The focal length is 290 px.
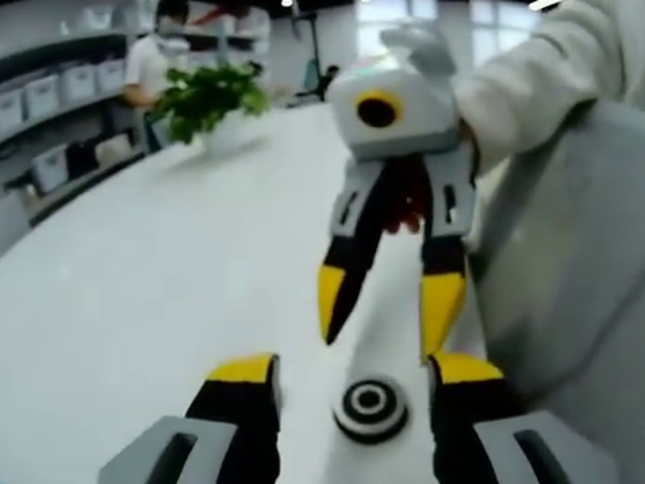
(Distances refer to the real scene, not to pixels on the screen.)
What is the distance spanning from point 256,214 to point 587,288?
0.409m

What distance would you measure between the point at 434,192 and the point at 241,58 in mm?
4074

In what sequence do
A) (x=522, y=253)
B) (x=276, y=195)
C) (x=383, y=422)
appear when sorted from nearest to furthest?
(x=383, y=422) → (x=522, y=253) → (x=276, y=195)

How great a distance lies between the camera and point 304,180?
20.40 inches

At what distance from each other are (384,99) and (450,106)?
0.040 metres

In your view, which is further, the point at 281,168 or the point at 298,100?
the point at 298,100

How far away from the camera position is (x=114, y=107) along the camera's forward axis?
6.672ft

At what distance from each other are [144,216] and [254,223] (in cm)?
27.4

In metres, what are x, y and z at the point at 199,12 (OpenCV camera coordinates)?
(-1.700, -2.907, 2.594)

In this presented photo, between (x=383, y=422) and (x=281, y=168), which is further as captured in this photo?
(x=281, y=168)

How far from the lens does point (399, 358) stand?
0.188 m

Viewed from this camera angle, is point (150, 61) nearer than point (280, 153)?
No

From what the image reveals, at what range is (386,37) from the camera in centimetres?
14.8

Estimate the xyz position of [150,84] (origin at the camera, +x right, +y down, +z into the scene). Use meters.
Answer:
(-1.005, -0.862, 1.241)

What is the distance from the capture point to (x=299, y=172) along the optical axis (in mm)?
564

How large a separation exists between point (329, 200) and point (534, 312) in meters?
0.319

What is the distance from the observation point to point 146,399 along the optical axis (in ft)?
0.561

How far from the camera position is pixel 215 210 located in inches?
18.07

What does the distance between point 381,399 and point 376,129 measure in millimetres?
160

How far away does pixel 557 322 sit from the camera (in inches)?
5.98

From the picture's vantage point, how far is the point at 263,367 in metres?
0.097

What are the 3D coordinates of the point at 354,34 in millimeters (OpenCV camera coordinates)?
(484, -3515, 3939)

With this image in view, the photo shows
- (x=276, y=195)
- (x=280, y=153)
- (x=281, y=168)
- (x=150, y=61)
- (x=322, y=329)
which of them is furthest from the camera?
(x=150, y=61)
